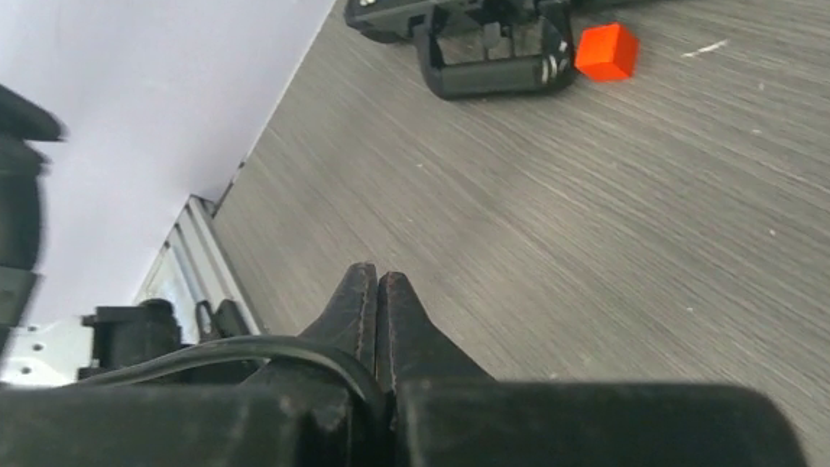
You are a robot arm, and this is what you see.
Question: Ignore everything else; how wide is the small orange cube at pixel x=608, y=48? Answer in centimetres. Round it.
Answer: Looks like 4 centimetres.

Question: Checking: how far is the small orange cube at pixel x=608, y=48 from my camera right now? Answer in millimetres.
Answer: Somewhere near 369 millimetres.

